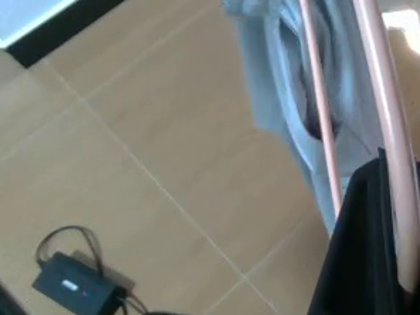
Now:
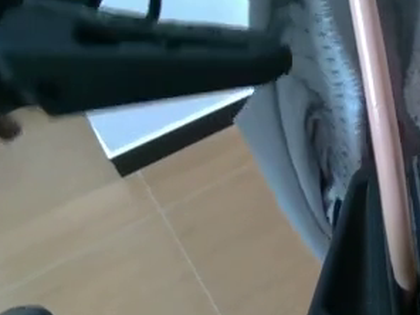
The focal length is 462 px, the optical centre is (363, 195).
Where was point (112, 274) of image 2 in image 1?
[46, 176]
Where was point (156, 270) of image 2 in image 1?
[93, 164]
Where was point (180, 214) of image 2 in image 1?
[104, 101]
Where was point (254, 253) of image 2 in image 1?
[193, 130]
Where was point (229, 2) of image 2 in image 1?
out of view
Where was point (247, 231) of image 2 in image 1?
[181, 108]
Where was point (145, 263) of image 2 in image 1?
[78, 158]
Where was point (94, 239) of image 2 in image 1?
[14, 142]
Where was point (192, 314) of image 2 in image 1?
[142, 202]
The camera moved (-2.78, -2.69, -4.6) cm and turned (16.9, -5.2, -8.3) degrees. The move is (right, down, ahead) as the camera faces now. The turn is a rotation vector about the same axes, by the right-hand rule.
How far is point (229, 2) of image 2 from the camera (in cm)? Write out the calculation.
Match in image 1: out of view, so can't triangulate
Depth by eye ≈ 164.8 cm
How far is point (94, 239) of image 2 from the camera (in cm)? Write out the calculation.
Match in image 1: (14, 142)
Lens distortion: too large to triangulate
Depth by eye ≈ 148.7 cm
